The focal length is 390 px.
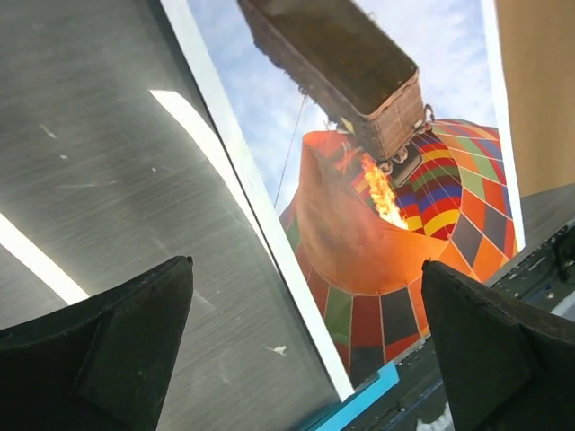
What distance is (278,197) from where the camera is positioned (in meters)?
0.309

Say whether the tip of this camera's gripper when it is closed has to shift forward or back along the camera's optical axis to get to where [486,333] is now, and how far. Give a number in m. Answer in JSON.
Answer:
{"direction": "back", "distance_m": 0.059}

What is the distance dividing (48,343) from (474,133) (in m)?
0.419

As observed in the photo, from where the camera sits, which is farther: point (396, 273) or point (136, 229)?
point (396, 273)

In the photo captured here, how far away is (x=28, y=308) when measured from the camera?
10.32 inches

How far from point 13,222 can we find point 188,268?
17.3 cm

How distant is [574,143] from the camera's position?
50.4 centimetres

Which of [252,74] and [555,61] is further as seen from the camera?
[555,61]

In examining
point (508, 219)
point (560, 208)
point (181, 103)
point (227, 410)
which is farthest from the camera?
point (560, 208)

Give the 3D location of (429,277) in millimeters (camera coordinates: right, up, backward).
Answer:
(51, -22, -135)

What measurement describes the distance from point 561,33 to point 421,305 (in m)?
0.370

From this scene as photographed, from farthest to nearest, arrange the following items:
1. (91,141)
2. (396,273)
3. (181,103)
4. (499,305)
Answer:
(396,273) > (181,103) > (91,141) > (499,305)

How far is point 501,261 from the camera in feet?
1.464

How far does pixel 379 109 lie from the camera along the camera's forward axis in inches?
13.25

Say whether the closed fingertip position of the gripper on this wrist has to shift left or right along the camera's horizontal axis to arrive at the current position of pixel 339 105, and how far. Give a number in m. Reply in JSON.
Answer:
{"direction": "right", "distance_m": 0.036}

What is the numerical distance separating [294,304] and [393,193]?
13.7 centimetres

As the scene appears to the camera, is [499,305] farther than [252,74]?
No

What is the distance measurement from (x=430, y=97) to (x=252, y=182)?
193 mm

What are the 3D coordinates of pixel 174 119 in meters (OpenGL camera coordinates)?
(-0.081, 0.069, -0.286)

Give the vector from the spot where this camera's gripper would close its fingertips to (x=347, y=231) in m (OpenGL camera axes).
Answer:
(0.046, 0.005, -0.192)

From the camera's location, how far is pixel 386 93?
1.105ft

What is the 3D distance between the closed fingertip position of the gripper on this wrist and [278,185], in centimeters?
16.4

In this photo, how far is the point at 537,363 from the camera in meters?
0.069

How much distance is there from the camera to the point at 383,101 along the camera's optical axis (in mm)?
336

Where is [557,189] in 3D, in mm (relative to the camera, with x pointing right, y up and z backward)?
(373, 37, -509)

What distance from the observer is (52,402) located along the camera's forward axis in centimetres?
7.1

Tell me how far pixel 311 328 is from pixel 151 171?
0.612ft
